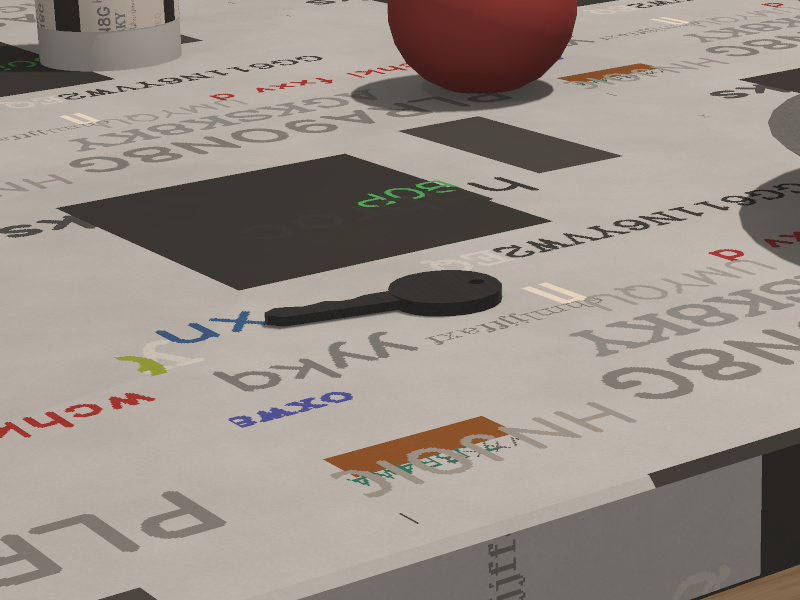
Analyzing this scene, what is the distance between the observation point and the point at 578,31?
0.87 metres

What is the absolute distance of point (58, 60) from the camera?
82.9 cm

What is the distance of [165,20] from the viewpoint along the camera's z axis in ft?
2.73

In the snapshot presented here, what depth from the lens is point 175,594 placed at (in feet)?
1.24

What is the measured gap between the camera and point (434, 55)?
0.74m

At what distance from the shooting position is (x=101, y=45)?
822 mm

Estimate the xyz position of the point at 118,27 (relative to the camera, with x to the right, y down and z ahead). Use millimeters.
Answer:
(-106, -102, 821)

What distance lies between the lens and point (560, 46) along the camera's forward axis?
747mm

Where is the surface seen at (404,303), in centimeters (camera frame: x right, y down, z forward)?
(0.1, 0.1, 52.4)

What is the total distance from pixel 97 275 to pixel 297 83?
0.24m

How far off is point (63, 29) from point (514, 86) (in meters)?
0.18

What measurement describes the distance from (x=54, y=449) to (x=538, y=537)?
4.12 inches

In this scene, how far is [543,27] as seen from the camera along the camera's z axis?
73.4 cm

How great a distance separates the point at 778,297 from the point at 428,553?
165 mm

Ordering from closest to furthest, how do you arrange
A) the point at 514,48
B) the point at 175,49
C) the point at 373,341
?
the point at 373,341
the point at 514,48
the point at 175,49

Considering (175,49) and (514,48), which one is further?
(175,49)

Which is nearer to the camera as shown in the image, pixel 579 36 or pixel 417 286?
pixel 417 286

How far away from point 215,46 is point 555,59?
17.1 cm

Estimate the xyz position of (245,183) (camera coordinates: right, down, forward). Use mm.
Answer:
(-46, -35, 652)

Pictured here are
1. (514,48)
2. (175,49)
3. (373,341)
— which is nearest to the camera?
(373,341)

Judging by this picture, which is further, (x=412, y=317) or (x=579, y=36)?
(x=579, y=36)

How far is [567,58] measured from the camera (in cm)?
81.7

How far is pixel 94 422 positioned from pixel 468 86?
1.032 ft
